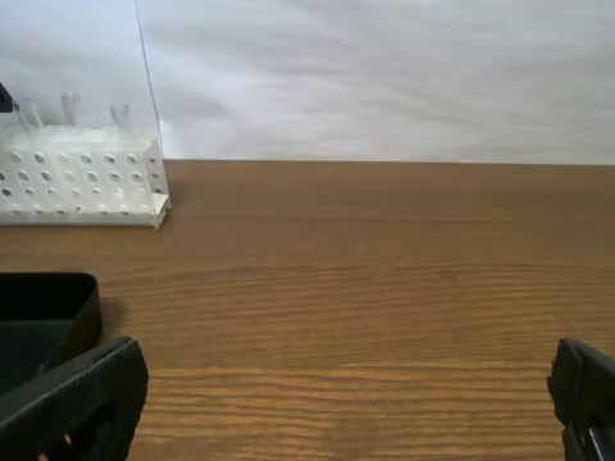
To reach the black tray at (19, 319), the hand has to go left.
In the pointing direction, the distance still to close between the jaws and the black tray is 148 millimeters.
